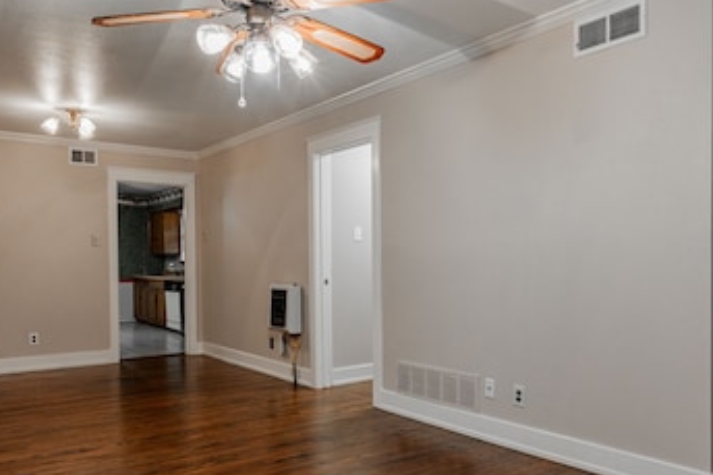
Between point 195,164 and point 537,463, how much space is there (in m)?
5.65

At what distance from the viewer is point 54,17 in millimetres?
3508

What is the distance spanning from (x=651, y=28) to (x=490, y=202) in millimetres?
1309

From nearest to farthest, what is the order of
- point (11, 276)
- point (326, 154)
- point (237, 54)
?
point (237, 54), point (326, 154), point (11, 276)

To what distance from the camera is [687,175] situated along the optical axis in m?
2.93

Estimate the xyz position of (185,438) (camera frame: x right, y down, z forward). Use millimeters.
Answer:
(-1121, 1330, 3968)

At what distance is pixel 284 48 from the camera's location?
2.68 metres

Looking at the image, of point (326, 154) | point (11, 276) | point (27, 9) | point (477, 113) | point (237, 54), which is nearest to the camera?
point (237, 54)

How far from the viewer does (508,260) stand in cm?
377

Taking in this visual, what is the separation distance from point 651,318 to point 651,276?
21 centimetres

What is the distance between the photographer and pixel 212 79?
466cm

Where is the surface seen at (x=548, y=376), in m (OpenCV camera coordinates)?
(1.13, 0.82, 3.52)

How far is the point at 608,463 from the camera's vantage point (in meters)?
3.18

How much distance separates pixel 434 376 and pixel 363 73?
225 cm

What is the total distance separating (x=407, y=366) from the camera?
4508 millimetres

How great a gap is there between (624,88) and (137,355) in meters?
6.28

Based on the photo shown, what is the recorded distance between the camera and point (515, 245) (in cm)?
373

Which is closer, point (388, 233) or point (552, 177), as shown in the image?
point (552, 177)

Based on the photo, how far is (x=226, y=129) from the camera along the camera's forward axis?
6412 mm

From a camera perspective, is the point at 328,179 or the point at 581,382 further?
the point at 328,179

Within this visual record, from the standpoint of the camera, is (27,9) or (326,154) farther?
(326,154)

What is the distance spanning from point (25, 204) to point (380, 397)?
4.46 m

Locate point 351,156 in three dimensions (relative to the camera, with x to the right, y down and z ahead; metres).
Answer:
(-0.04, -0.75, 5.84)
